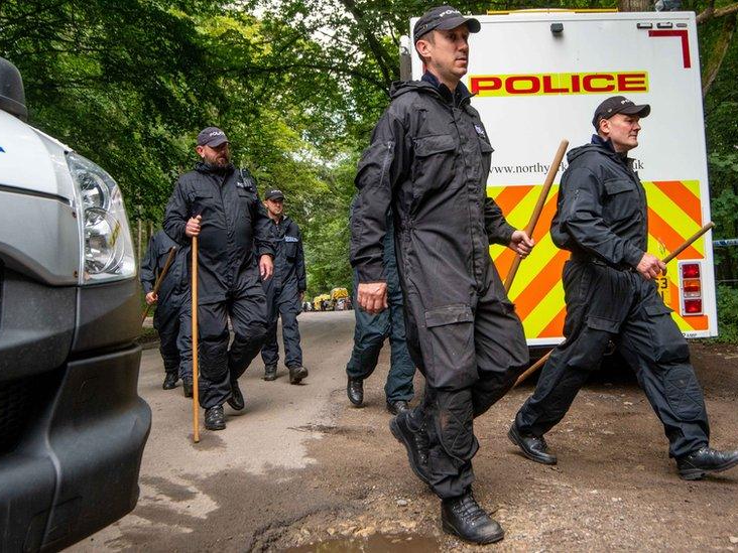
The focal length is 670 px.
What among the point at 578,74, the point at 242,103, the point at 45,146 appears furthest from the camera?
the point at 242,103

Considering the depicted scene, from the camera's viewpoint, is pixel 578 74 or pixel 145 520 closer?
pixel 145 520

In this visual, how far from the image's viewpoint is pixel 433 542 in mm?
2659

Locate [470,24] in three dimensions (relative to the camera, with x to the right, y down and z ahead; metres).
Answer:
(0.45, -1.12, 3.01)

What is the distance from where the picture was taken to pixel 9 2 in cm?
1028

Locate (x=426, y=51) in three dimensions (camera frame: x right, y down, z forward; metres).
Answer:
(0.26, -1.02, 3.06)

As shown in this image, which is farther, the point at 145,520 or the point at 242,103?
the point at 242,103

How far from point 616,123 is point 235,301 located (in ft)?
9.13

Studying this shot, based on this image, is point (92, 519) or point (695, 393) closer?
point (92, 519)

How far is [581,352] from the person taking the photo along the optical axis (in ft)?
12.0

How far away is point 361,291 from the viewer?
2728 millimetres

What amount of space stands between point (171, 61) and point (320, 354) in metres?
6.20

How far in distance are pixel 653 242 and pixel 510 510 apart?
9.73ft

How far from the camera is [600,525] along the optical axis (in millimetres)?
2715

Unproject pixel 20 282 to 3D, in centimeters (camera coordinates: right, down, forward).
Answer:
(-82, 1, 155)

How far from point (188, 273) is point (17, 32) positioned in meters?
6.55

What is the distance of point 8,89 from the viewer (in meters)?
2.39

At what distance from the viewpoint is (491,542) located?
2.59 metres

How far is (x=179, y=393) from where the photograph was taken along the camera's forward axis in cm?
637

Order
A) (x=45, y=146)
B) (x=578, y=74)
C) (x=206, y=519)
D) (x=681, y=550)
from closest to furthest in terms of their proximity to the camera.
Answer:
(x=45, y=146) < (x=681, y=550) < (x=206, y=519) < (x=578, y=74)

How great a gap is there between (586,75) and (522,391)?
8.37ft

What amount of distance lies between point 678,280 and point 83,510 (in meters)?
4.67

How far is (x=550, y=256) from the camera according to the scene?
524 centimetres
